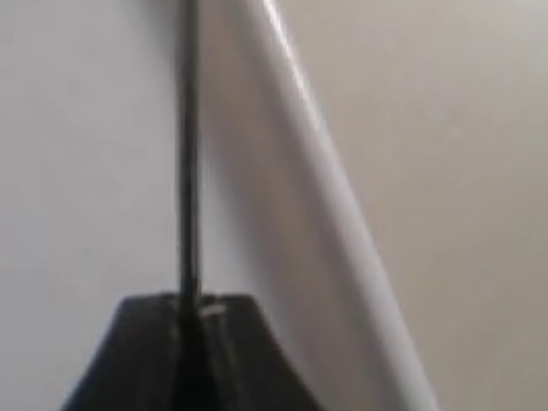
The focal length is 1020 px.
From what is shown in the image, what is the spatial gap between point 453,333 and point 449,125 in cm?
4.0

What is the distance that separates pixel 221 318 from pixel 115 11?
78 millimetres

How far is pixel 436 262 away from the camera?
0.202 metres

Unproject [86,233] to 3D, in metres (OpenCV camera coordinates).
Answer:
(-0.031, 0.005, 0.167)

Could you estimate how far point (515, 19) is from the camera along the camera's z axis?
214mm

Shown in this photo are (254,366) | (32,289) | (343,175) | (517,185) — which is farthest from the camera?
(517,185)

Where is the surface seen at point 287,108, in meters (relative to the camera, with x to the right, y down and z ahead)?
(0.002, -0.017, 0.184)

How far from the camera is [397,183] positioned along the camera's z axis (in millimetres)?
198

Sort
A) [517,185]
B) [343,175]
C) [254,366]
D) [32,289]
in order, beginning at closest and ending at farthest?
[254,366] → [32,289] → [343,175] → [517,185]

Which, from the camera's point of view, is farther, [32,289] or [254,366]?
[32,289]

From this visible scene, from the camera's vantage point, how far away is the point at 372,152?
196 millimetres

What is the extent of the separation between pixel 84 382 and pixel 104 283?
0.244ft

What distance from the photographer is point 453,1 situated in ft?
0.675

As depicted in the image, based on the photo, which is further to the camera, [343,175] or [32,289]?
[343,175]

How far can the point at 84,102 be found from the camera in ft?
0.549

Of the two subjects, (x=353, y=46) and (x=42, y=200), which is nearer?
(x=42, y=200)

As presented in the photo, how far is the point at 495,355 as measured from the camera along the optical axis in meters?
0.208

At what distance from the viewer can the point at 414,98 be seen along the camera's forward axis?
0.658 ft

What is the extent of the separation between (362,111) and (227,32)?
0.105ft

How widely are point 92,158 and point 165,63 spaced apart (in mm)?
21

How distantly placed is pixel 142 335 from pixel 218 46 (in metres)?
0.085

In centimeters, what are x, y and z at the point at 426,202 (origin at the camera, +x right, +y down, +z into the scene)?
(2.9, -0.1, 20.1)

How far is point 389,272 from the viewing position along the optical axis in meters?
0.197
